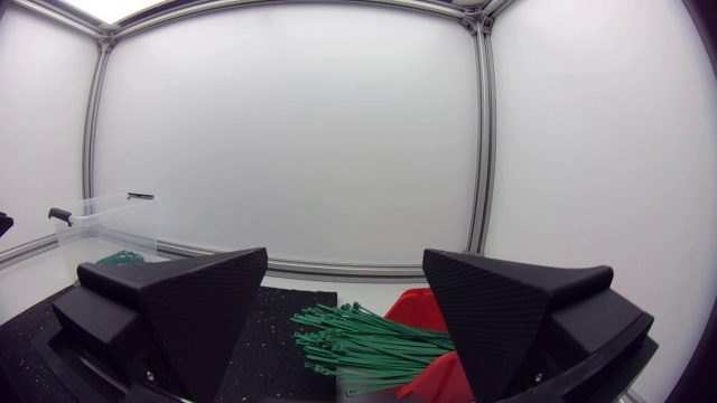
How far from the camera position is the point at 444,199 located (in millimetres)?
639

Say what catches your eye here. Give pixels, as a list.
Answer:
- green cable ties [364,346]

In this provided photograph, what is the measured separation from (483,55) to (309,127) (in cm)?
52.1

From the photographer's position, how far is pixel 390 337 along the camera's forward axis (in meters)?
0.29

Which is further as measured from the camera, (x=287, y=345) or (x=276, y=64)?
(x=276, y=64)

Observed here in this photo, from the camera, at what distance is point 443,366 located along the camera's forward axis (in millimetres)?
190

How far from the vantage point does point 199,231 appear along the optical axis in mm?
630

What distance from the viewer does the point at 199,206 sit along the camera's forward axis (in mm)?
623

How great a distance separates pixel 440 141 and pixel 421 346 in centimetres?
50.0

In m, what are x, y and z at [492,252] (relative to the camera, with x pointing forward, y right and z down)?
(0.567, 0.372, 0.164)

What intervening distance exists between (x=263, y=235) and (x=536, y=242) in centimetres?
64.4

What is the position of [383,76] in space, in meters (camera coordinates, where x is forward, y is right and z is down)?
(0.605, 0.092, -0.289)

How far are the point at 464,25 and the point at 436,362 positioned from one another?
811 mm

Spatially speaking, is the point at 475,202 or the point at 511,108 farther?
the point at 475,202

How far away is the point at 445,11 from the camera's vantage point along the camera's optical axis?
0.56 metres

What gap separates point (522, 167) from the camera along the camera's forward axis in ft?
1.54

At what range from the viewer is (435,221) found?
643mm
